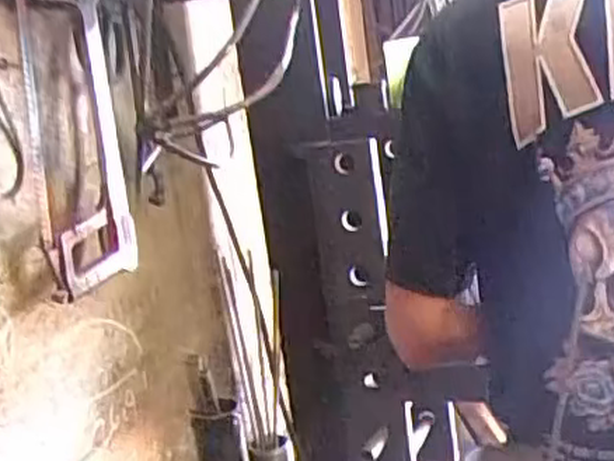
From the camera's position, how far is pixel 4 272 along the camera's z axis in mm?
922

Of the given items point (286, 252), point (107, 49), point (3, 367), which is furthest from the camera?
point (286, 252)

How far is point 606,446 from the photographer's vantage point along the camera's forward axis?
0.701m

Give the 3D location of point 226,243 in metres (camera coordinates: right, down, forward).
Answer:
(-0.132, 0.021, 1.359)

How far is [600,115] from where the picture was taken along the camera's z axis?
658 millimetres

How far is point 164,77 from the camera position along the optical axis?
126.3 cm

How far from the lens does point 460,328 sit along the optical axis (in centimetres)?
78.0

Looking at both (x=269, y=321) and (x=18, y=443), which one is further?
(x=269, y=321)

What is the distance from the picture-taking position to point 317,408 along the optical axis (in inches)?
53.91

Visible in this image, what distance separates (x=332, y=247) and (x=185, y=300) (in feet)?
0.820

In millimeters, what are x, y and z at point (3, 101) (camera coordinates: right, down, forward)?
(-334, -142, 923)

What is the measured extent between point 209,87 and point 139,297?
0.532m

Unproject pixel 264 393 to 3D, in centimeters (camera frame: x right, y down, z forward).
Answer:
(-7.3, 27.7, 139.6)

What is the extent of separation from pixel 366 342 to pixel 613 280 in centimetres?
69.7

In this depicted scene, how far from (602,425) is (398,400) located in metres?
0.690

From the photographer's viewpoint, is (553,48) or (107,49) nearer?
(553,48)

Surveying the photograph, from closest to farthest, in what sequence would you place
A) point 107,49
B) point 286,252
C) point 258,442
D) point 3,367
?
point 258,442
point 3,367
point 107,49
point 286,252

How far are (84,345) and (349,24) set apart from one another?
96.9cm

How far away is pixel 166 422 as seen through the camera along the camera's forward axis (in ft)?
4.064

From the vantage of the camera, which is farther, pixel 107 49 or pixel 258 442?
pixel 107 49

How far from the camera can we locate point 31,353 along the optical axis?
962 mm

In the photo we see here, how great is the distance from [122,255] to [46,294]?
0.330 feet

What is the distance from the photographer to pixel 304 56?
1.306 meters
